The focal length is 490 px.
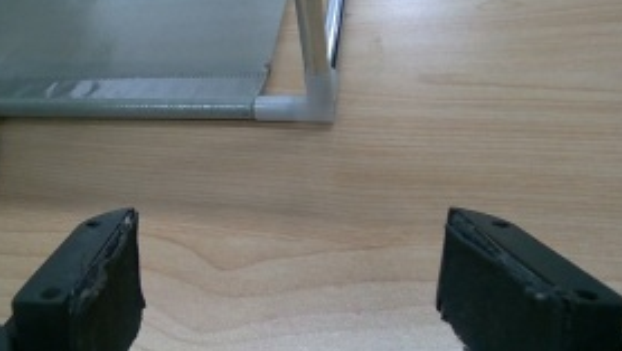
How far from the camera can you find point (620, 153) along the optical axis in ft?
0.662

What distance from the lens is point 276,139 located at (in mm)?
219

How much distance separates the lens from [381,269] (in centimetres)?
17.6

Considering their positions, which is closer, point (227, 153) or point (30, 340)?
point (30, 340)

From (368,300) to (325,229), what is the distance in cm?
3.3

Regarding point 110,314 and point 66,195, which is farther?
point 66,195

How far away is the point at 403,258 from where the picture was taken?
17.8 cm

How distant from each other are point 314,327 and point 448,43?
159 millimetres

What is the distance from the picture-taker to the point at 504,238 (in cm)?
8.8

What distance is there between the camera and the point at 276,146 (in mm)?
217

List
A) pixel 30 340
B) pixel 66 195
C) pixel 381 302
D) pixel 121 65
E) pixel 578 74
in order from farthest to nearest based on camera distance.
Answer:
pixel 121 65
pixel 578 74
pixel 66 195
pixel 381 302
pixel 30 340

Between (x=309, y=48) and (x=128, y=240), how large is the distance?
0.127 m

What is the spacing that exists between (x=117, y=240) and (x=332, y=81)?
0.468ft

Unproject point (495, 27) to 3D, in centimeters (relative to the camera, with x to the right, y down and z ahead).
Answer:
(8.8, -7.1, 25.5)

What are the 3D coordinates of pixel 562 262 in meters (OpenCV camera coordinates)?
(0.038, 0.014, 0.079)

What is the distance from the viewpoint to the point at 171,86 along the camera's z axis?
0.240 meters

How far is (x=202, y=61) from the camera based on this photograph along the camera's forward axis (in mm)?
257

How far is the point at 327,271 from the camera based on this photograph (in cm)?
17.6

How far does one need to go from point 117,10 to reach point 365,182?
0.661 ft

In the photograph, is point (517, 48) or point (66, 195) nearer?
point (66, 195)

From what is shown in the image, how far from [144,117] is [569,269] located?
20.1cm

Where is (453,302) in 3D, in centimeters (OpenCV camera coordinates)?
(2.7, 2.4, 9.5)

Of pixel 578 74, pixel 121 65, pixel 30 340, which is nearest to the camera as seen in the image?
pixel 30 340
